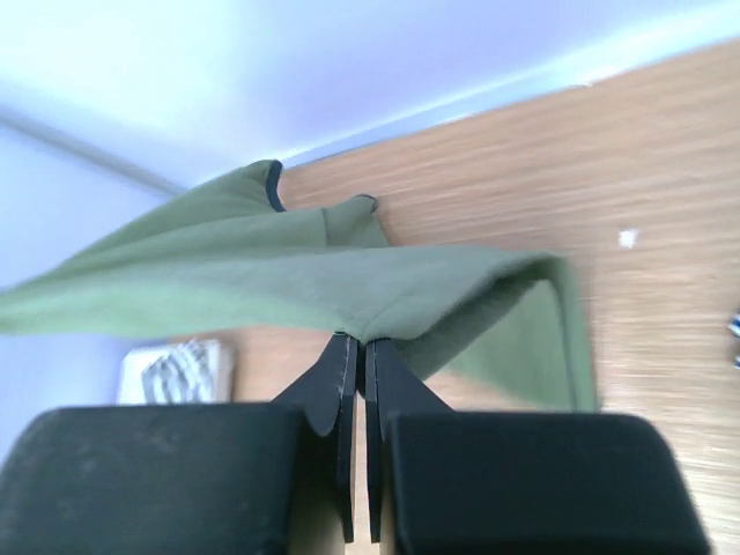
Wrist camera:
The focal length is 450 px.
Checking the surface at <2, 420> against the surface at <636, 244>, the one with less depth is the surface at <636, 244>.
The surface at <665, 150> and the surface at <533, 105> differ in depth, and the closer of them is the surface at <665, 150>.
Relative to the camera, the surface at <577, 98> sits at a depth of 520 mm.
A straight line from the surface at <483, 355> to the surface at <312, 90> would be 420 mm long.
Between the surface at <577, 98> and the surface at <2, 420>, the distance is 954 mm.
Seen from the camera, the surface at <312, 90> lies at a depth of 624 mm.
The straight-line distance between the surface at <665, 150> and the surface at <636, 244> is 101 mm.
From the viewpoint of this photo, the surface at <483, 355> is 492 mm away.
